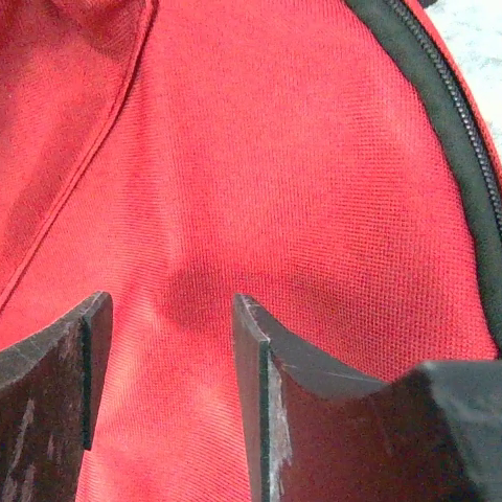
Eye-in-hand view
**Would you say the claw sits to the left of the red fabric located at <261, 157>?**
Yes

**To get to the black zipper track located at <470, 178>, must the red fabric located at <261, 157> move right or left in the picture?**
Right

